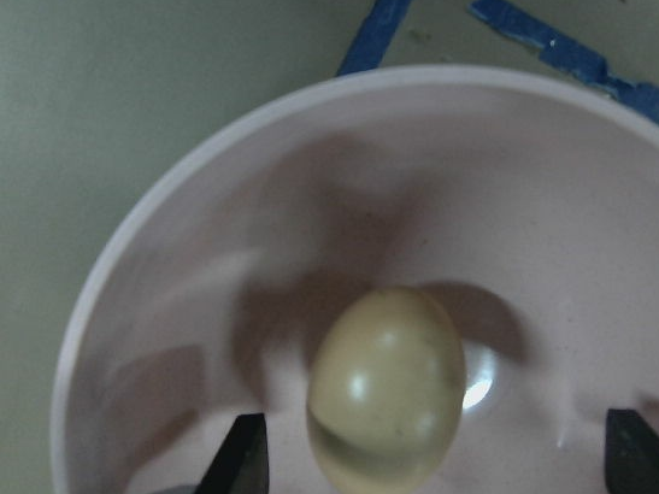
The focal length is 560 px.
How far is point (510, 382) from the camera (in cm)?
17.3
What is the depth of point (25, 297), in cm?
17.3
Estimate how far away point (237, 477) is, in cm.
11.9
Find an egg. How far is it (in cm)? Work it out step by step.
Pixel: (387, 387)
Edges: (307, 394), (463, 394)
Apparent span = 463 − 307 = 156 px
True span ≈ 4.1 cm
Distance = focal length × true span / apparent span = 560 × 4.1 / 156 = 14.7 cm
